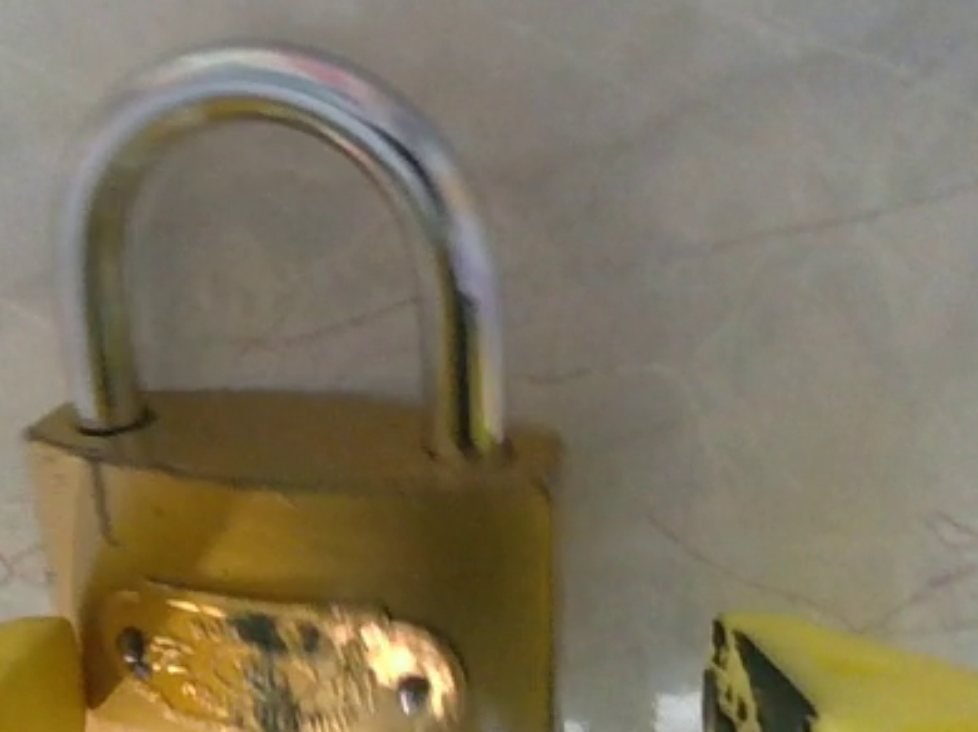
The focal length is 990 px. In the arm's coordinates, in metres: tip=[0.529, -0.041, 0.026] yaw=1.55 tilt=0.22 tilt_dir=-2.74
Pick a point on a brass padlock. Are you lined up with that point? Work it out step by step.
Brass padlock: at (314, 668)
Where the gripper would land: (392, 665)
Error right in the picture ~ -0.005 m
Error up in the picture ~ 0.008 m
Picture right, in the arm's axes = (cos(yaw), sin(yaw)) = (cos(1.55), sin(1.55)) = (0.021, 1.000)
Picture up, in the arm's axes = (-sin(yaw), cos(yaw)) = (-1.000, 0.021)
Move = error right * picture right + error up * picture up = -0.005 * (0.021, 1.000) + 0.008 * (-1.000, 0.021) = (-0.008, -0.005) m
New position = tip + move = (0.529, -0.041) + (-0.008, -0.005) = (0.521, -0.046) m
Distance to move = sqrt((-0.008)**2 + (-0.005)**2) = 0.009 m
Lined up (within 0.02 m)? 0.009 < 0.02, so yes
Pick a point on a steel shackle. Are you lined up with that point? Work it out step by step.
Steel shackle: at (277, 229)
Where the gripper would land: (392, 665)
Error right in the picture ~ -0.010 m
Error up in the picture ~ 0.041 m
Picture right, in the arm's axes = (cos(yaw), sin(yaw)) = (cos(1.55), sin(1.55)) = (0.021, 1.000)
Picture up, in the arm's axes = (-sin(yaw), cos(yaw)) = (-1.000, 0.021)
Move = error right * picture right + error up * picture up = -0.010 * (0.021, 1.000) + 0.041 * (-1.000, 0.021) = (-0.041, -0.009) m
New position = tip + move = (0.529, -0.041) + (-0.041, -0.009) = (0.488, -0.050) m
Distance to move = sqrt((-0.041)**2 + (-0.009)**2) = 0.042 m
Lined up (within 0.02 m)? 0.042 >= 0.02, so no
